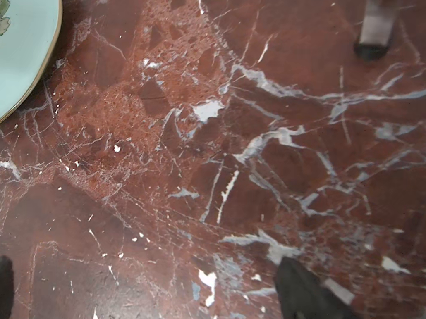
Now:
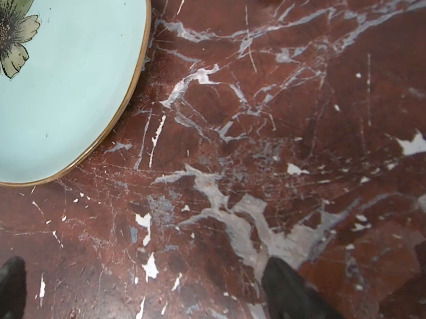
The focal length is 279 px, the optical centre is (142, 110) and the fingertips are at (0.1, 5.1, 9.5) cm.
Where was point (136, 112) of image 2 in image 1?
[205, 161]
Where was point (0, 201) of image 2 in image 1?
[56, 222]
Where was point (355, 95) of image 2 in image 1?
out of view
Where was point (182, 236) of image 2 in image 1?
[250, 307]
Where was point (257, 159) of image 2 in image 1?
[346, 243]
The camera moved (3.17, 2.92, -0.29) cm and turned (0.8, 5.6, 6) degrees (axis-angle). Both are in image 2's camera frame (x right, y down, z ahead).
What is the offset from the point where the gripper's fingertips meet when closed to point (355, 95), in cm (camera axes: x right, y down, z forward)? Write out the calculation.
In image 1: out of view, so can't triangulate
Depth ≈ 14.0 cm
Right of the camera = (x - centre x) · depth / focal length = (355 - 142) · 14.0 / 279 = 10.7 cm
Down from the camera = (y - centre y) · depth / focal length = (95 - 110) · 14.0 / 279 = -0.8 cm
From the fingertips = (right, down, depth) - fingertips = (10.7, -0.8, 14.0) - (0.1, 5.1, 9.5) = (10.6, -5.9, 4.5) cm
Between the fingers? no
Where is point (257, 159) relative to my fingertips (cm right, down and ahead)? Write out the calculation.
In image 1: (346, 243)
Lens distortion: small
Corrected for the turn = (346, 243) rotated by (-0.8, -5.6, -6) degrees = (320, 220)
Parallax in x = 320 - 257 = 63 px
Pixels from centre = 320 - 142 = 178 px
Depth = (focal length · move right - pixels from centre · move ahead) / parallax = (279 · 3.17 - 178 · (-0.29)) / 63 = (884.43 - (-51.62)) / 63 = 936.05 / 63 = 14.9 cm
Right of the camera = (x - centre x) · depth / focal length = (257 - 142) · 14.9 / 279 = 6.1 cm
Down from the camera = (y - centre y) · depth / focal length = (159 - 110) · 14.9 / 279 = 2.6 cm
From the fingertips = (right, down, depth) - fingertips = (6.1, 2.6, 14.9) - (0.1, 5.1, 9.5) = (6.0, -2.5, 5.4) cm
Between the fingers? no
